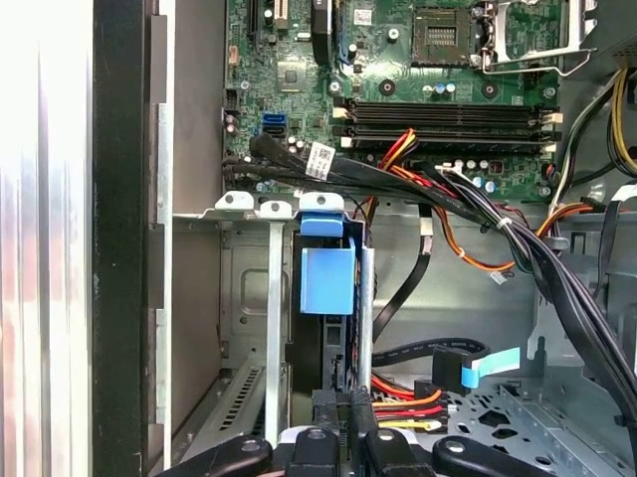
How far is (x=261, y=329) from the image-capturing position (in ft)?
1.02

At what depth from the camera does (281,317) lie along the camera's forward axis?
0.16 metres

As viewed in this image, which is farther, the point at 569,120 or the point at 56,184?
the point at 56,184

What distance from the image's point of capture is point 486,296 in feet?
1.02

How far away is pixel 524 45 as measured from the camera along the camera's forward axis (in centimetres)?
28.3

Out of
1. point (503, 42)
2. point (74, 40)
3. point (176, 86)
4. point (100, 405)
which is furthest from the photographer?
point (74, 40)

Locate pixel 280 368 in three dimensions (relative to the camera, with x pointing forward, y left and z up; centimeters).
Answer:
(16.2, 1.5, -5.2)

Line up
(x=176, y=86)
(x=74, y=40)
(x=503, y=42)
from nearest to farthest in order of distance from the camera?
(x=176, y=86) < (x=503, y=42) < (x=74, y=40)

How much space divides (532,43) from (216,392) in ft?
1.12

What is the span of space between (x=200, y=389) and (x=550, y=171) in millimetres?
281

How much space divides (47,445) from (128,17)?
1.159ft

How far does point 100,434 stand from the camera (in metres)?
0.14

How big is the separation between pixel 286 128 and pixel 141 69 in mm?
157

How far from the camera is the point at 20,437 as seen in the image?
1.077 feet

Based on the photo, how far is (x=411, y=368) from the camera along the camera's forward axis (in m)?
0.32

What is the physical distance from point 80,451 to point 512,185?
1.338 ft

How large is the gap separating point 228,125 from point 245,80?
0.04 meters

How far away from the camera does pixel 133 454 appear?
0.14 meters

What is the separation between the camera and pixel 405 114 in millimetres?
282

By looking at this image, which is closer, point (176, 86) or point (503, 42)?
point (176, 86)

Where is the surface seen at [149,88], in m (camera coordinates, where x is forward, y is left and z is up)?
(0.141, 0.060, 0.055)

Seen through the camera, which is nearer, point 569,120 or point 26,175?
point 569,120

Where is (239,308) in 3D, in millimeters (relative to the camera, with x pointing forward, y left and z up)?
(312, 61, -52)
